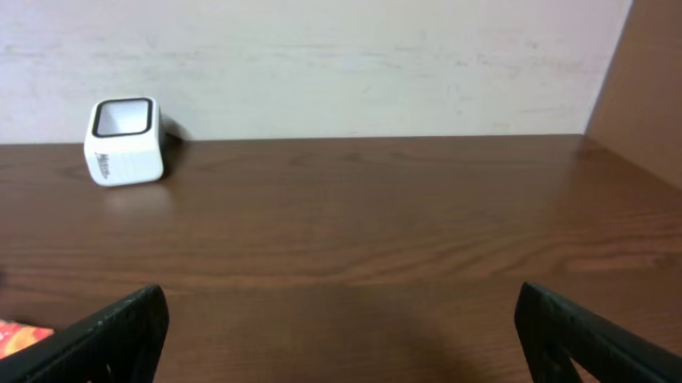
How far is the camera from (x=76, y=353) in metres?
0.062

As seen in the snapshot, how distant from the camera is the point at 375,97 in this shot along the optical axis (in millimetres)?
590

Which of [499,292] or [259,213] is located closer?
[499,292]

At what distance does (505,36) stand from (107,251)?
632mm

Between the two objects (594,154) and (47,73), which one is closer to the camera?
(47,73)

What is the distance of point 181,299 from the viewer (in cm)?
30.1

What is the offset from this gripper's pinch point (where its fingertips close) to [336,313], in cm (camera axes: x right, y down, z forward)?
(-0.1, 7.0, 19.8)

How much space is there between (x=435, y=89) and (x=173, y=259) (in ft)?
1.574

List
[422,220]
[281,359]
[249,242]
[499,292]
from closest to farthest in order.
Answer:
[281,359] → [499,292] → [249,242] → [422,220]

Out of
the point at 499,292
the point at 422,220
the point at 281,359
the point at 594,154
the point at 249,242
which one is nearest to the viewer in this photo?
the point at 281,359

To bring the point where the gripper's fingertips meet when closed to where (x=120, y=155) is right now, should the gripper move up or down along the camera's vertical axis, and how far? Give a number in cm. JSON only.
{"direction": "up", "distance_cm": 7.8}

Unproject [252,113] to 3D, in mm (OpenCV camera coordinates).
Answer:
(-145, -130, 584)

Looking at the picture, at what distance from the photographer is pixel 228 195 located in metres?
0.449

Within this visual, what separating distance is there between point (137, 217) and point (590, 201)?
574 millimetres

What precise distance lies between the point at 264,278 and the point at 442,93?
0.447 metres

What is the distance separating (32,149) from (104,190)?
226 mm

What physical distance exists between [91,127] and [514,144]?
0.656 m

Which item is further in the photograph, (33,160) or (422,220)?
(33,160)

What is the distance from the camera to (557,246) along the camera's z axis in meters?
0.376

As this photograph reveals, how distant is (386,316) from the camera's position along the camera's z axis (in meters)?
0.291

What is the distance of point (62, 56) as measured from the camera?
513 millimetres

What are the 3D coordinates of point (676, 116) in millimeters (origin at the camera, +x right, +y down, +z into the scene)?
(492, -107, 499)

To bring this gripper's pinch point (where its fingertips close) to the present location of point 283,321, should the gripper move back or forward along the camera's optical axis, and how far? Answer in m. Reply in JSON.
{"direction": "forward", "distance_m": 0.189}

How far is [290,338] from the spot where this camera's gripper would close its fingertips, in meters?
0.197

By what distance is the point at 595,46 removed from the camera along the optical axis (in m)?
0.579

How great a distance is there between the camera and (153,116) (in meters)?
0.469

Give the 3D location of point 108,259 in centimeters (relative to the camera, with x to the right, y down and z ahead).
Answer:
(-23.0, 6.9, 34.3)
